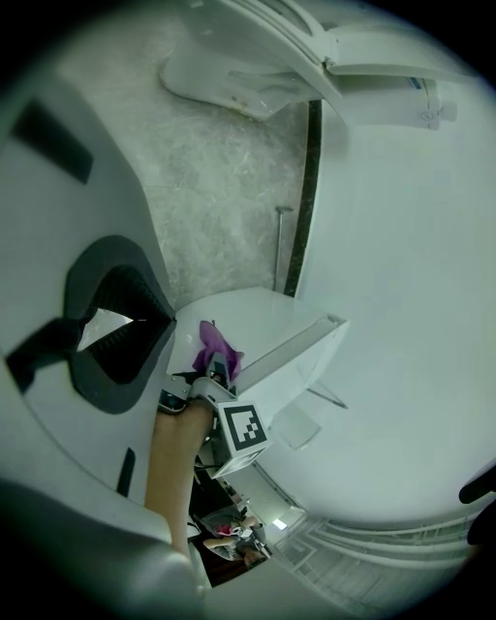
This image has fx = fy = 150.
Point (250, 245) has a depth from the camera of 72.1 centimetres.
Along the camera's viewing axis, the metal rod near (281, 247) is 85.9 centimetres out.
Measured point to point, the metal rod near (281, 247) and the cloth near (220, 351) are 79.5 centimetres apart.
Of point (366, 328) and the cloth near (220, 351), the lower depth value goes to the cloth near (220, 351).
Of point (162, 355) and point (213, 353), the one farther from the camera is point (213, 353).
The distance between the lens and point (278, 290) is 103.5 centimetres.
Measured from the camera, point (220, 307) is 62.0 centimetres away.
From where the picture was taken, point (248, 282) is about 83.1 centimetres away.
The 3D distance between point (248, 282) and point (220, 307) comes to 28.8 centimetres.
